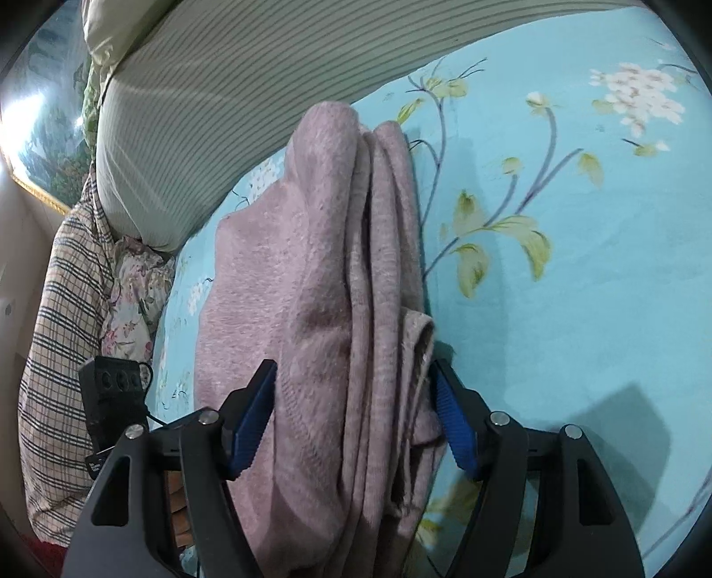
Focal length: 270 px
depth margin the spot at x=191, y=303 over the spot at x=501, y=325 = 13 inches.
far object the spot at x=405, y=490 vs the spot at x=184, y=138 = The spot at x=184, y=138.
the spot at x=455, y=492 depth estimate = 3 inches.
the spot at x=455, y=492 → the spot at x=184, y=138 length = 18 inches.
